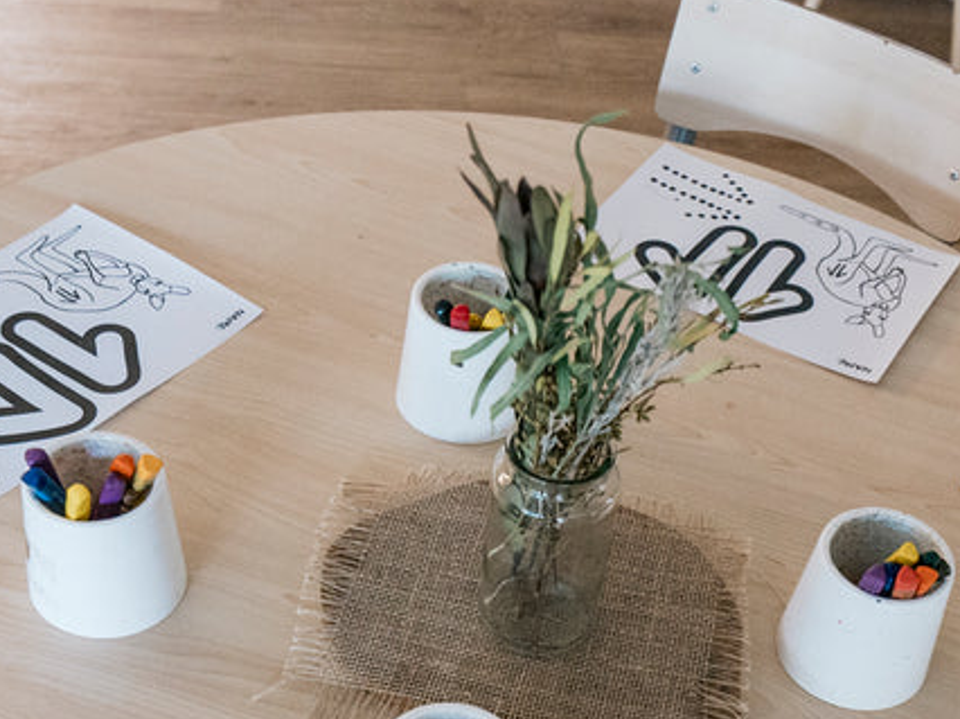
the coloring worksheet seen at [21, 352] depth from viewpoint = 130.2 cm.
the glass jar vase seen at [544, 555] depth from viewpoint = 113.2 cm.
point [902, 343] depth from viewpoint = 138.9 cm.
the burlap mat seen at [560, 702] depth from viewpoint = 113.9 cm.
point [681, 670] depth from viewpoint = 115.9 cm.
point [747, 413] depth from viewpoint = 133.4 cm.
